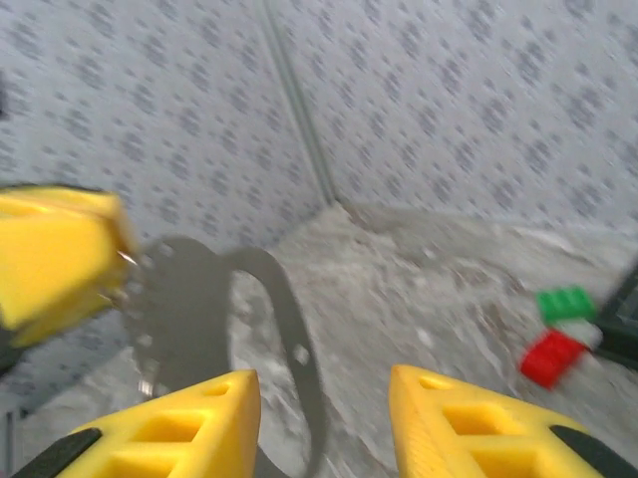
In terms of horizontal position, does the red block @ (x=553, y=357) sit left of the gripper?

no

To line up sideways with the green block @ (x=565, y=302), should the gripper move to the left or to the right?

right

